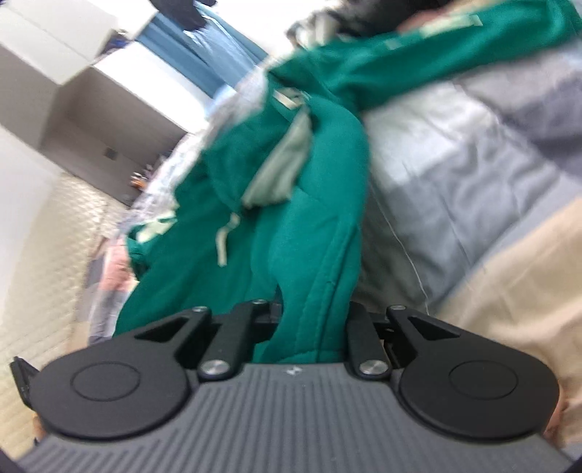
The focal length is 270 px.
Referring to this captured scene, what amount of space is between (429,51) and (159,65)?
2.227m

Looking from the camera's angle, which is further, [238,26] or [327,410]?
[238,26]

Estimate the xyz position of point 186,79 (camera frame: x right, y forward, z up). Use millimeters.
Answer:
(-960, 1962, 1298)

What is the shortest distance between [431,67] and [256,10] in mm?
2181

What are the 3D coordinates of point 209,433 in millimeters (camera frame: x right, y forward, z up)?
(-16, 36, -37)

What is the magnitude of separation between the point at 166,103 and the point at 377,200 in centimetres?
179.3

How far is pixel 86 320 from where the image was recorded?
2.554 ft

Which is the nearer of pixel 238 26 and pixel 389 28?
pixel 389 28

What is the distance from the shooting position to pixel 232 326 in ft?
0.255

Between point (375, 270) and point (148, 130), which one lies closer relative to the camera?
point (375, 270)

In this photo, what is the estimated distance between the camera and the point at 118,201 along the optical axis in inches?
56.14

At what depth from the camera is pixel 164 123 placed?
1.526 metres

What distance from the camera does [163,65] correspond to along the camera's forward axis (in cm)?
177.0

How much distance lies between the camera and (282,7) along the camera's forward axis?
1.720 metres

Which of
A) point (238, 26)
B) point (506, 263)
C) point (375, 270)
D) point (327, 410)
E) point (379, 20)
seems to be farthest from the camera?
point (238, 26)

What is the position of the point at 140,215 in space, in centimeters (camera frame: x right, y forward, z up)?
(-67.7, 103.1, 5.7)

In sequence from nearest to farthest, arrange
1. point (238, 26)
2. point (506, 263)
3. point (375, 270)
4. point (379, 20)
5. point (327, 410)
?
point (327, 410)
point (506, 263)
point (375, 270)
point (379, 20)
point (238, 26)

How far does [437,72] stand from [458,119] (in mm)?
87

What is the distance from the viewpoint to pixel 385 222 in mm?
294

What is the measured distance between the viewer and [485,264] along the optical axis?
0.622 feet

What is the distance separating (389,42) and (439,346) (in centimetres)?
43.9

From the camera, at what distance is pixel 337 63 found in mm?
399

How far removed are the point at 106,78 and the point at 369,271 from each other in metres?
1.840
